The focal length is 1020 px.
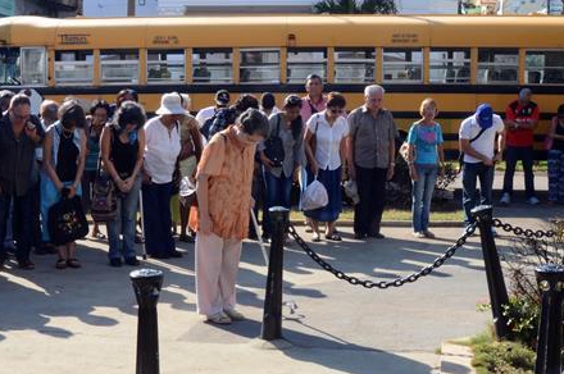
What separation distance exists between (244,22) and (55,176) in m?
8.80

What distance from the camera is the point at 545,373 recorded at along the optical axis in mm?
4687

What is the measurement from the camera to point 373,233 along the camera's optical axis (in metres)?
12.6

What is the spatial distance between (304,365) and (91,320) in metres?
2.13

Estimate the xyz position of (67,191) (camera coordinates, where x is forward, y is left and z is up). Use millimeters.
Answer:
(10417, 2207, -46)

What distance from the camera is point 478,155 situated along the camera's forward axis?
41.8 feet

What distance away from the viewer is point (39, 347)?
7318mm

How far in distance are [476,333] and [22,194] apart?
191 inches

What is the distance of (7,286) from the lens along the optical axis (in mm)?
9573

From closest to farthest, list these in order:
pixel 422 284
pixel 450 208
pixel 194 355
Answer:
pixel 194 355
pixel 422 284
pixel 450 208

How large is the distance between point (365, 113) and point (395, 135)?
48 centimetres

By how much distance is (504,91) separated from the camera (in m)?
18.3

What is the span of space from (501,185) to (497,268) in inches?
498

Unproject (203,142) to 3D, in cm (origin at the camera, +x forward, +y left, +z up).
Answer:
(1148, 89, 50)

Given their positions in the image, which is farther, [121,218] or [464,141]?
[464,141]

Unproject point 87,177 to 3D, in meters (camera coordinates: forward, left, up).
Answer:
(11.51, 2.20, 0.11)

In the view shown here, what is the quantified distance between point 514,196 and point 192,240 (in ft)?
24.4

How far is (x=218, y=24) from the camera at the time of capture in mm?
18427

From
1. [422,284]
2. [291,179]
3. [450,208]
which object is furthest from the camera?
[450,208]

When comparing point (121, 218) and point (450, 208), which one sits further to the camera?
point (450, 208)

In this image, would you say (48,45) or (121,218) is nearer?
(121,218)

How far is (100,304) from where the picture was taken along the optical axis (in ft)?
28.9

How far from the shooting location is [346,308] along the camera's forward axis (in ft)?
28.7
